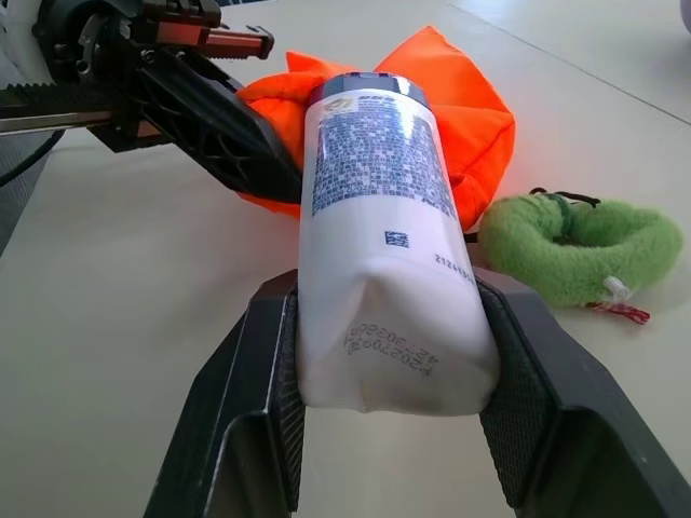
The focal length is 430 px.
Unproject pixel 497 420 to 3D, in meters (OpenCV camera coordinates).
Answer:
(0.027, 0.028, 0.074)

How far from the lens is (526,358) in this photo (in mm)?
64

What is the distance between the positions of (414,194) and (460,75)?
13.6cm

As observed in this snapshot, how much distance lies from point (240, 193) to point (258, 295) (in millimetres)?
75

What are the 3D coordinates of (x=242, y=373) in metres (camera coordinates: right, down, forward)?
(-0.015, 0.017, 0.064)

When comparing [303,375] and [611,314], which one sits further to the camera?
[611,314]

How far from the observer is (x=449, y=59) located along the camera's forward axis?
205 millimetres

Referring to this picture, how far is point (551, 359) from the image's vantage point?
0.206 feet

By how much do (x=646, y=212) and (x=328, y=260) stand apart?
14.6 centimetres

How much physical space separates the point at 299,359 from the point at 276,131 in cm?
8.9

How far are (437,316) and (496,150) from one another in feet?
0.434

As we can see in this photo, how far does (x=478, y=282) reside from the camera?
8.7 cm

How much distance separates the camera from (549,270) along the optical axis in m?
0.156

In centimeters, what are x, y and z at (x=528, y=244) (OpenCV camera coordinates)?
(7.1, -0.5, 16.1)

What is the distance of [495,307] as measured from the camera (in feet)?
0.252

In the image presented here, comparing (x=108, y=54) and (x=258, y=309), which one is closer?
(x=258, y=309)

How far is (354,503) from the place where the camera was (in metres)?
0.109

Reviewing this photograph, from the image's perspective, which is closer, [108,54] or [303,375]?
[303,375]

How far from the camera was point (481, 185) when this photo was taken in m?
0.175

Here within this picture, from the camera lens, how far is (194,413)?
0.060 meters
